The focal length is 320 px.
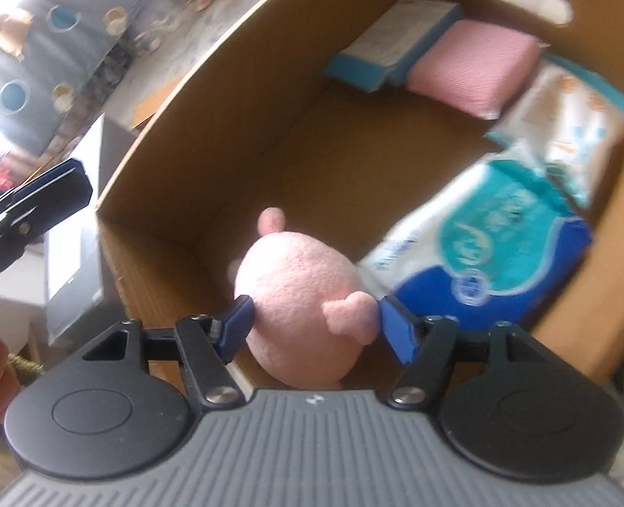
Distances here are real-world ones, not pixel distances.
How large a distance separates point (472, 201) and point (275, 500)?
16.7 cm

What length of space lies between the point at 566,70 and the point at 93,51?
243.7 centimetres

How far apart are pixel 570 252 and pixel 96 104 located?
2671 mm

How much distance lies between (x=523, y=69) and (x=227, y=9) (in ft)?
6.533

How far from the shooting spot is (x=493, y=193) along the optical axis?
15.3cm

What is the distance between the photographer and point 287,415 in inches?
2.08

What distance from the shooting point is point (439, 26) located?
0.201 meters

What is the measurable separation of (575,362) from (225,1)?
7.491ft

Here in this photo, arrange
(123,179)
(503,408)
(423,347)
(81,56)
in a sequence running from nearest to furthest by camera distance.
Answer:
(503,408) < (423,347) < (123,179) < (81,56)

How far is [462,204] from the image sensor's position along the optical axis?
160mm

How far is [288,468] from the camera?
41mm

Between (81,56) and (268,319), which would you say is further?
(81,56)

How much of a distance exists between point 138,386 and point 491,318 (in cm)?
15.7

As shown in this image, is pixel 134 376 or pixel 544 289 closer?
pixel 134 376

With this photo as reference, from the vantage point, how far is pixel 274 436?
0.047m

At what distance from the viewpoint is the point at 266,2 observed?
0.182m

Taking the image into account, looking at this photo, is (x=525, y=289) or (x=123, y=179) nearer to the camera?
(x=525, y=289)

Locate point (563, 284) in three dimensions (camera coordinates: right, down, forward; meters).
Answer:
(0.142, 0.020, 0.137)

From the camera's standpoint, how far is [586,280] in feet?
0.426

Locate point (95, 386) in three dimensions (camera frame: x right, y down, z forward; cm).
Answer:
(-4.7, 3.0, 5.3)

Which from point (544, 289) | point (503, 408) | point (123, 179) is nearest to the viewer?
point (503, 408)

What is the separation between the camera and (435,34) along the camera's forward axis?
8.02 inches

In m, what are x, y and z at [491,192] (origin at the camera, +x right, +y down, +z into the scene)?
(0.100, -0.033, 0.154)
